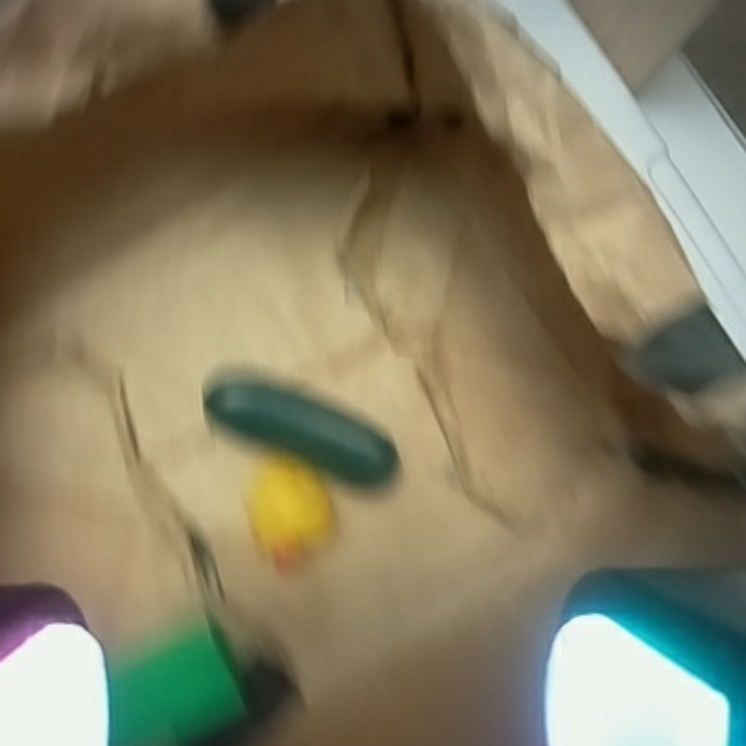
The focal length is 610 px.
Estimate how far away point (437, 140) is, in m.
0.229
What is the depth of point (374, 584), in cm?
22.7
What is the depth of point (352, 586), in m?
0.227
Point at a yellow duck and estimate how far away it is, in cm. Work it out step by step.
Location: (290, 505)
Edges: (250, 523), (329, 497)
Size in pixels = sqrt((329 - 250)^2 + (523 - 497)^2) = 83 px
Physical size ≈ 2.9 cm
Depth = focal length * physical size / size in pixels = 610 * 2.9 / 83 = 21.3 cm
